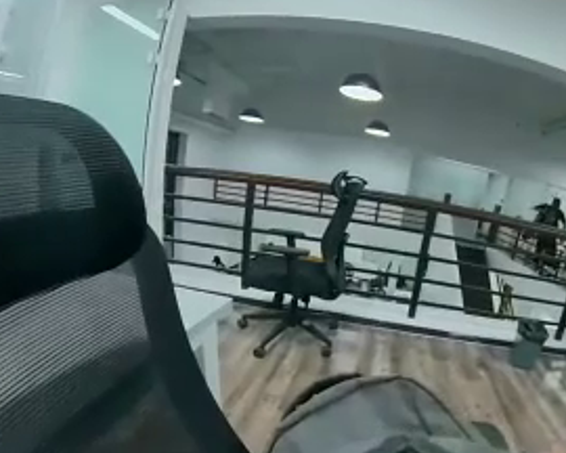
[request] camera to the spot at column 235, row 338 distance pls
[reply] 1.92 m
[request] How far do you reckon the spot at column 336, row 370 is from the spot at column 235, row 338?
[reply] 0.66 m
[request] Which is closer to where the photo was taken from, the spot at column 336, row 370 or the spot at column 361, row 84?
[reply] the spot at column 336, row 370
